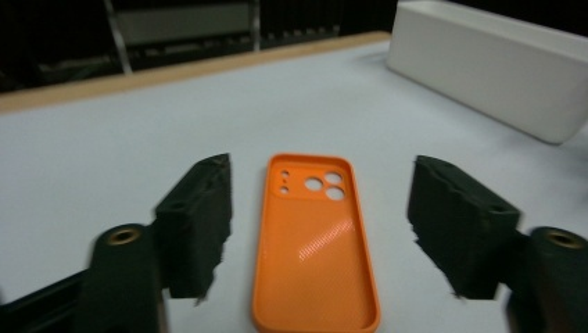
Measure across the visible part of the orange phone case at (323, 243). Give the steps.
Physical size ≈ 7.6 cm
Edges: (258, 243), (365, 243)
Size in the image = 365 - 258 = 107 px
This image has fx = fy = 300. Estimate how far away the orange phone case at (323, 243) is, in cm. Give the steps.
Distance from the camera = focal length × physical size / size in the image = 300 × 7.6 / 107 = 21.3 cm
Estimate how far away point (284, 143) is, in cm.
31.2
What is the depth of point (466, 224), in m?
0.073
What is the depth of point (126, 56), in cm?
151.3
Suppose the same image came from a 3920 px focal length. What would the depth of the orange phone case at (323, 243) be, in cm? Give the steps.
Distance from the camera = focal length × physical size / size in the image = 3920 × 7.6 / 107 = 278.4 cm
